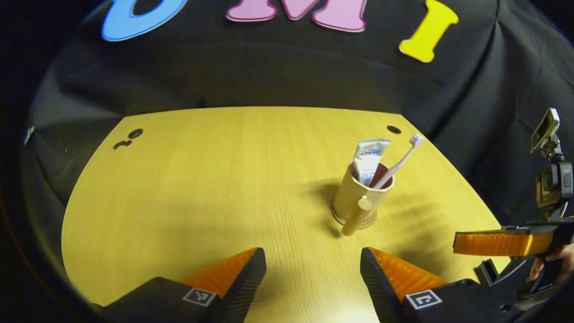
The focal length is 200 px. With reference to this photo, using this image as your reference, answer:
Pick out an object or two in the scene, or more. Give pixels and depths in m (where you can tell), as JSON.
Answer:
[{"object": "pale pink toothbrush", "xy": [400, 161]}, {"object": "white toothpaste tube", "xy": [369, 158], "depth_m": 0.264}, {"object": "yellow wood-grain bench", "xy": [201, 185], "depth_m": 0.364}, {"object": "stub handle", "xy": [354, 220], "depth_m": 0.249}]

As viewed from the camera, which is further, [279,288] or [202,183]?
[202,183]

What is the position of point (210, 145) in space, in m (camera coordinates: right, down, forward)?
(-0.191, -0.046, 0.464)

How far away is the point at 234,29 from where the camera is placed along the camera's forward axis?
1.241 feet

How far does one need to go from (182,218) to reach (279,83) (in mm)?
470

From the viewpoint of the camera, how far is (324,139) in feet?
1.73

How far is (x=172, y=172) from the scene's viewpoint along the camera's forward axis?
0.38 meters

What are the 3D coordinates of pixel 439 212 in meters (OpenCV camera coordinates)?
(0.353, 0.136, 0.347)

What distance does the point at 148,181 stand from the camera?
13.87 inches

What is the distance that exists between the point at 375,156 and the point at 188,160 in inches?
15.21

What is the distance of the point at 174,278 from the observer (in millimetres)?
211

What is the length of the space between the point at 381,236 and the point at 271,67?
0.54 meters

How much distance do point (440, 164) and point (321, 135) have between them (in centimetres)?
40.9

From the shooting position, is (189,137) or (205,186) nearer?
(205,186)

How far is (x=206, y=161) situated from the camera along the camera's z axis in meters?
0.42

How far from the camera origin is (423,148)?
1.830 ft

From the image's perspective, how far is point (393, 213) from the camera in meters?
0.34

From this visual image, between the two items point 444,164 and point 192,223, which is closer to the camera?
point 192,223
